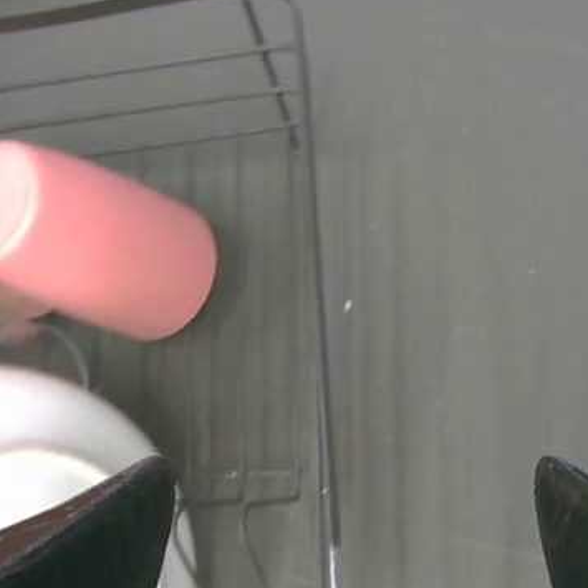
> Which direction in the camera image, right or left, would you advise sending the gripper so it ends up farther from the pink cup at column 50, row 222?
right
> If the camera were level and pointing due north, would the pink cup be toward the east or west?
west
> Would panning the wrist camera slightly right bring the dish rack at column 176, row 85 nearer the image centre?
no
